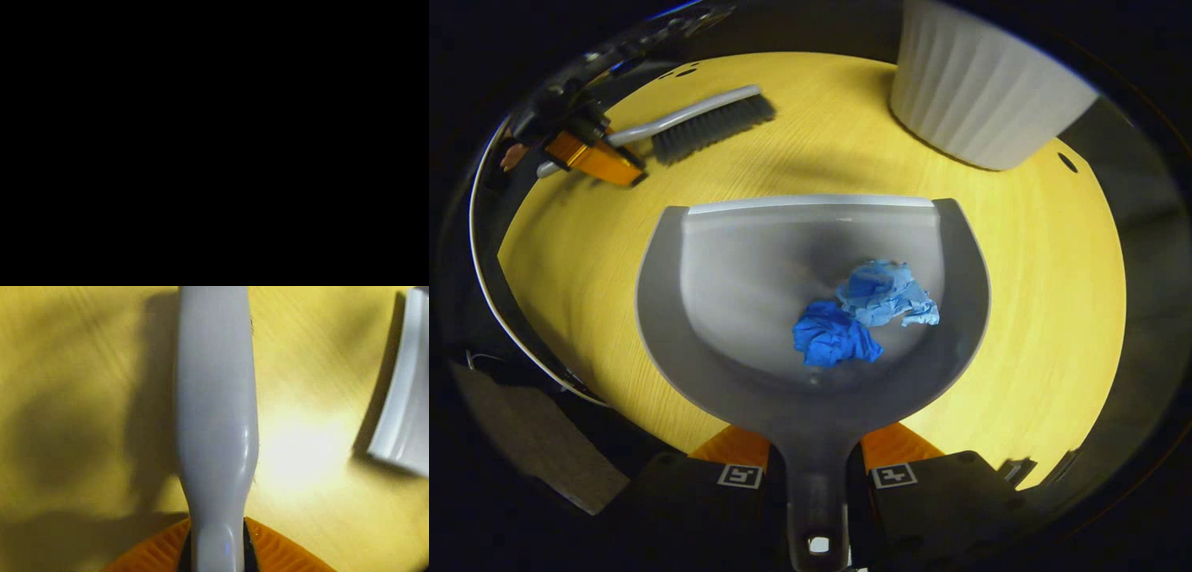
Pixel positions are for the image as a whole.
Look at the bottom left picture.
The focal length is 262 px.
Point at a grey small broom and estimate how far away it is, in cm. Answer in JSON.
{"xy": [215, 382], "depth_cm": 9.8}
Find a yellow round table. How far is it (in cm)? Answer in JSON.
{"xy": [25, 374], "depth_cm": 12.8}
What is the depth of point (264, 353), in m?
0.155
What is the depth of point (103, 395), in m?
0.136
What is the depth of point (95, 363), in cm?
13.6
